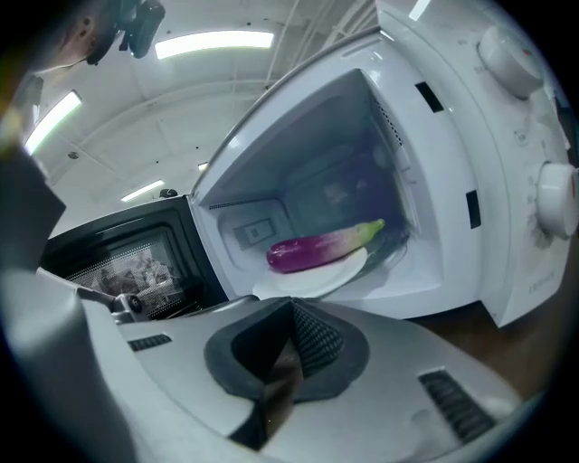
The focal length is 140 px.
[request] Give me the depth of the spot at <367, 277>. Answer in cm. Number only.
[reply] 13.0
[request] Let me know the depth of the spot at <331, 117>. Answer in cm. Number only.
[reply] 11.6
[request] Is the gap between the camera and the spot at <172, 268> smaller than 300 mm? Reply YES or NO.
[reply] YES
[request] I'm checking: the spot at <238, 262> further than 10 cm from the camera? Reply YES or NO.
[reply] YES
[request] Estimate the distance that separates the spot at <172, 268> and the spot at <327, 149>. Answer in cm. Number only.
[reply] 33.8
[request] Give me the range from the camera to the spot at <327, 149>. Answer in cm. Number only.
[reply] 23.0
